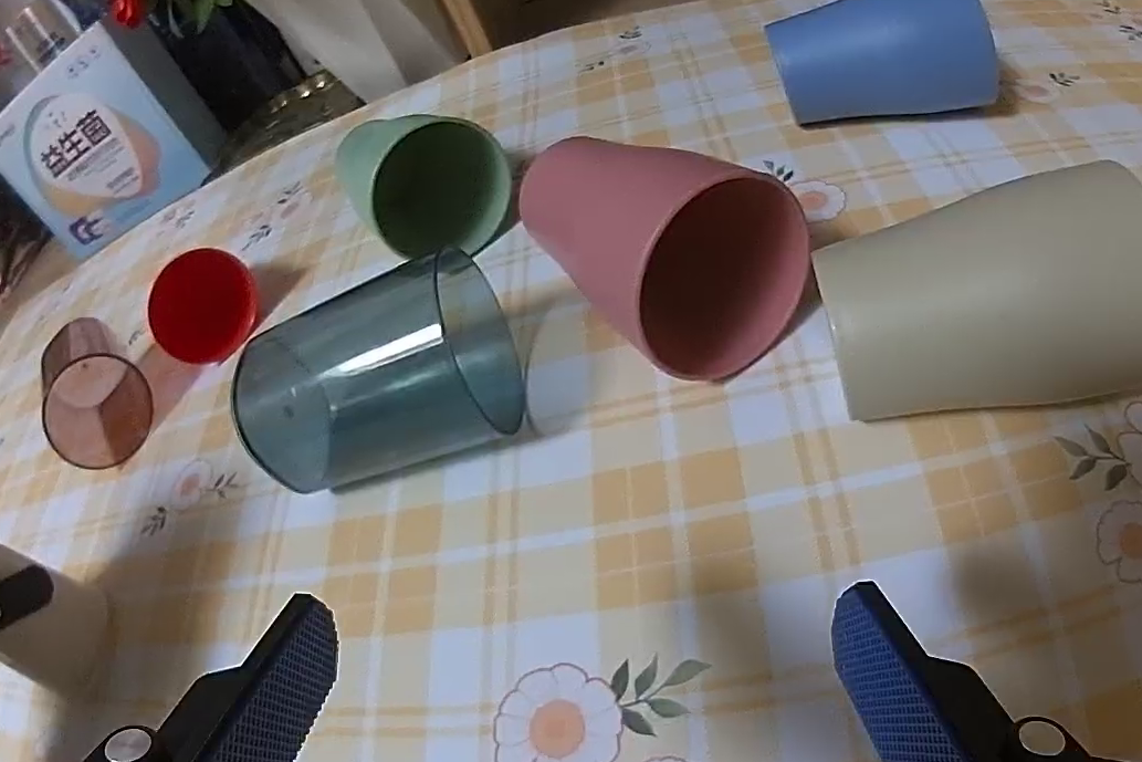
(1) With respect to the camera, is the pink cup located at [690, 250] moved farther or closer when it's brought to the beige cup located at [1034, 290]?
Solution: closer
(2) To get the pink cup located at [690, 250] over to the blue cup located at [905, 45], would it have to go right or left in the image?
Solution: right
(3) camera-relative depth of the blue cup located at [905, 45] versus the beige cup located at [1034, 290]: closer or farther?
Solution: farther
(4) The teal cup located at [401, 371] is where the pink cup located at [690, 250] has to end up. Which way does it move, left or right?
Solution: left
